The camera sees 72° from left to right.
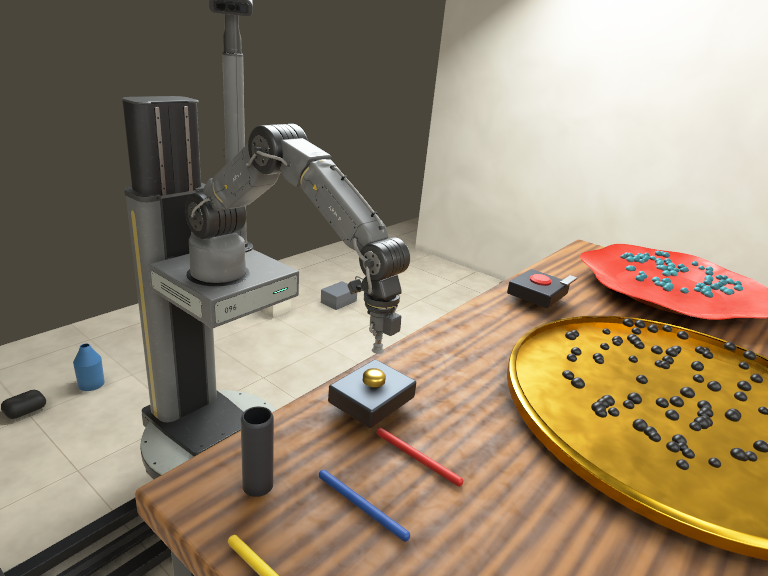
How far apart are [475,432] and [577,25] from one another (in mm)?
2667

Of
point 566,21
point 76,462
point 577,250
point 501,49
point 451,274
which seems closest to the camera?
point 76,462

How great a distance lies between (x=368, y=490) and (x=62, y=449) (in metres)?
1.507

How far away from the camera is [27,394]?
207.1 centimetres

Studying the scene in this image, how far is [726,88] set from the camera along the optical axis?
2583 mm

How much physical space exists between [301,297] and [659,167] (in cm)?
211.1

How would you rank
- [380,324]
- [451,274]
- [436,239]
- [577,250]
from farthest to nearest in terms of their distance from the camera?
[436,239] > [451,274] > [577,250] > [380,324]

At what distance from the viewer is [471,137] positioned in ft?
11.550

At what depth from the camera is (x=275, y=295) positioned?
1454mm

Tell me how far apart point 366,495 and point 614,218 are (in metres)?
2.666

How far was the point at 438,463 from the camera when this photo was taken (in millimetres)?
988

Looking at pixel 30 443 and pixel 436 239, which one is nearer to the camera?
pixel 30 443

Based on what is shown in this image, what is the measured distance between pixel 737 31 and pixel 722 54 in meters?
0.106

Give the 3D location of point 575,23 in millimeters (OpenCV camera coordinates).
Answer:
(1052, -1452, 2929)

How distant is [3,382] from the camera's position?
2214 millimetres

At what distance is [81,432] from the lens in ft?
6.549

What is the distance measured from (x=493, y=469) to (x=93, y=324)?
2369 millimetres

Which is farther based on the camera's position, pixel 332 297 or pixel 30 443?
pixel 332 297

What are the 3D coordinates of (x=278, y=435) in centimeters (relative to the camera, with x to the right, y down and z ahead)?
(-20.5, 28.7, 103.8)

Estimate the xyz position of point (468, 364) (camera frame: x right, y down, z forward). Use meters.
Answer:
(0.211, 0.191, 1.332)

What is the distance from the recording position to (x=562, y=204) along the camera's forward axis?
10.683 ft

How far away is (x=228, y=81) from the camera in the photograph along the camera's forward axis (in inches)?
54.51

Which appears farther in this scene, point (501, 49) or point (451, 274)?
point (451, 274)
